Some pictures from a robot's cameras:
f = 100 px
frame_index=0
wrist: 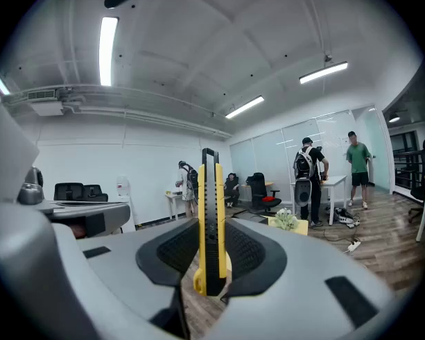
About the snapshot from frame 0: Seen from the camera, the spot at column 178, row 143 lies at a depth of 10 ft.
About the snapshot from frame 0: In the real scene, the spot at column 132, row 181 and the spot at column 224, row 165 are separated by 10 ft, point to point.
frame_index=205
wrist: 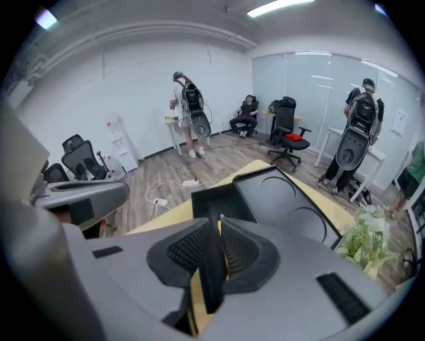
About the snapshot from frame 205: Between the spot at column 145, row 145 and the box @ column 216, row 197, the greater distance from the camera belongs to the spot at column 145, row 145.
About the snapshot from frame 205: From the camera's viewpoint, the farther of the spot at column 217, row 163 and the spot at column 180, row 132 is the spot at column 180, row 132.
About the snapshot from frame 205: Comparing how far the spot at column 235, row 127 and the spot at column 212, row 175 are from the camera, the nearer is the spot at column 212, row 175.
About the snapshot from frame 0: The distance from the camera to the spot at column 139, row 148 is 8 ft.
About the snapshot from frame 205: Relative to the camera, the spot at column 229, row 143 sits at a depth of 8 ft.
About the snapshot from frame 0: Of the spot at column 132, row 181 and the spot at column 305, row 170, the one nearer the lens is the spot at column 305, row 170.
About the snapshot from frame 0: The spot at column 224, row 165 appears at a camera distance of 14 ft.
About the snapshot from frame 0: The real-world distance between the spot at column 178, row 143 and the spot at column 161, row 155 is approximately 2 ft.
